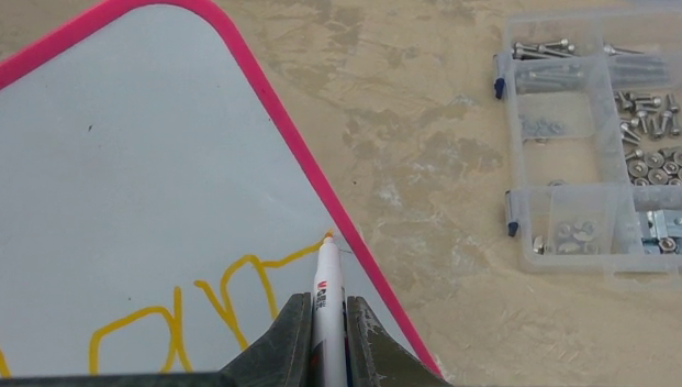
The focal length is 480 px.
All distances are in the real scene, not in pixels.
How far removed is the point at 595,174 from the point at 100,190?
326mm

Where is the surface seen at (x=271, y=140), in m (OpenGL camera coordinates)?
(-0.024, 0.019, -0.170)

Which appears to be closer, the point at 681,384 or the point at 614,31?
the point at 681,384

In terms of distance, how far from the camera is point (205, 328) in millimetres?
182

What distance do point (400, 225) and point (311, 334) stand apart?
24.2 centimetres

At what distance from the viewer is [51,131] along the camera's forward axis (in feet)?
0.479

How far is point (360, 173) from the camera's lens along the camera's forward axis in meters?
0.379

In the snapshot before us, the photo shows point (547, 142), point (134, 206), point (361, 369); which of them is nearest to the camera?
point (361, 369)

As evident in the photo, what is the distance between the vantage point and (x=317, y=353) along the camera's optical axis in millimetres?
109

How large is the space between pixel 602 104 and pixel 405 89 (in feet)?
0.487

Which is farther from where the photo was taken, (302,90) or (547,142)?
(302,90)

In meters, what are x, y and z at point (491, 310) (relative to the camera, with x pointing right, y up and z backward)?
(0.102, -0.080, -0.319)

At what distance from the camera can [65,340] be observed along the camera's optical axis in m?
0.164

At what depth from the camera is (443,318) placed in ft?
1.052

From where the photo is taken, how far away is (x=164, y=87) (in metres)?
0.154

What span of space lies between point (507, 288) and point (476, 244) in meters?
0.038

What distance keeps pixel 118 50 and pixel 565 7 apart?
399 mm

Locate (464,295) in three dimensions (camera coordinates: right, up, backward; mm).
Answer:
(85, -70, -326)

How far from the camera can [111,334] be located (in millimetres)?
169

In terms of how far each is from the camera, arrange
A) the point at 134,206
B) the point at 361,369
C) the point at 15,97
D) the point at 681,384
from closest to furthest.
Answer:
the point at 361,369, the point at 15,97, the point at 134,206, the point at 681,384

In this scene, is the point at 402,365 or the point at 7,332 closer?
the point at 402,365

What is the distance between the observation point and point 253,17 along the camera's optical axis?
1.538ft

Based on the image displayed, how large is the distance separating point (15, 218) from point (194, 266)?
58 millimetres
